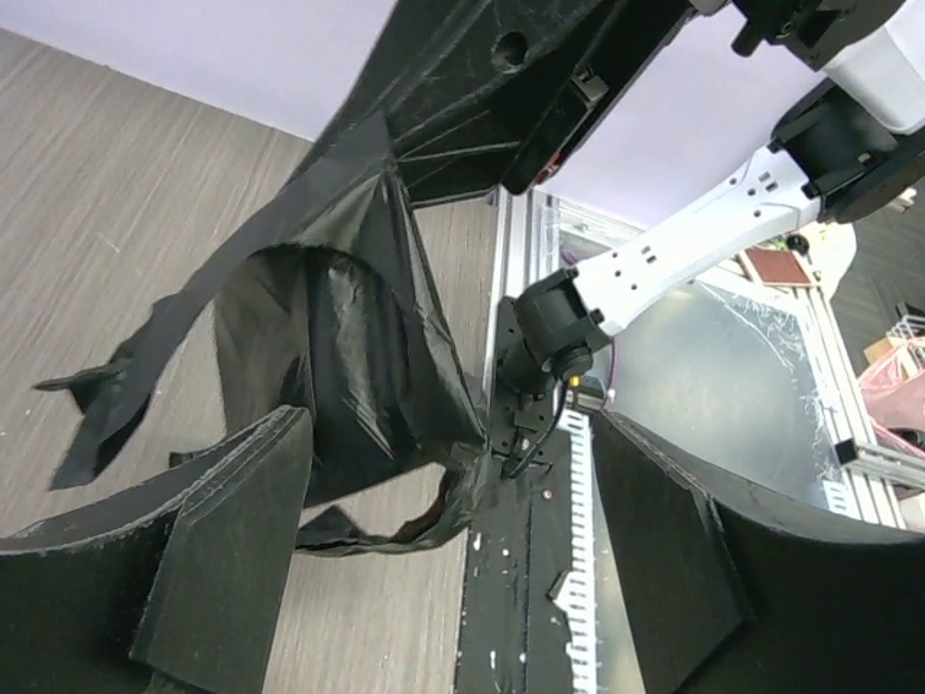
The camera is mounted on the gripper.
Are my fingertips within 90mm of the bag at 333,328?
yep
